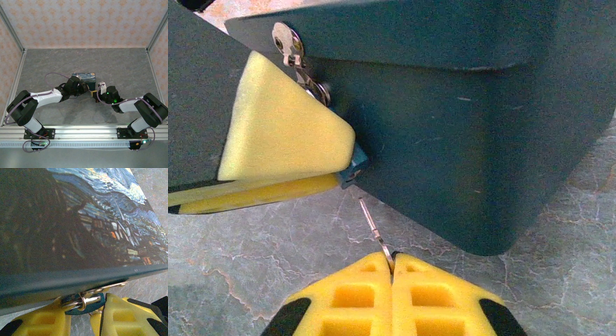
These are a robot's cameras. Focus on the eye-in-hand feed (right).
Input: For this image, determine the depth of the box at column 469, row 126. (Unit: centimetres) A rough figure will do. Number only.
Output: 6
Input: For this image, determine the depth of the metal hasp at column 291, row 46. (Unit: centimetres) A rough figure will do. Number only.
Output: 10
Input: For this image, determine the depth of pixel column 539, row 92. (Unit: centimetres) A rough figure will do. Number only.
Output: 6
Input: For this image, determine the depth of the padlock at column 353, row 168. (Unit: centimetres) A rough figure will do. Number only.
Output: 9
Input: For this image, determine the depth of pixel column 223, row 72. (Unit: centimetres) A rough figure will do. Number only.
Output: 7
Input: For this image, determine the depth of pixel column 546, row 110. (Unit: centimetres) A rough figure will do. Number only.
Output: 7
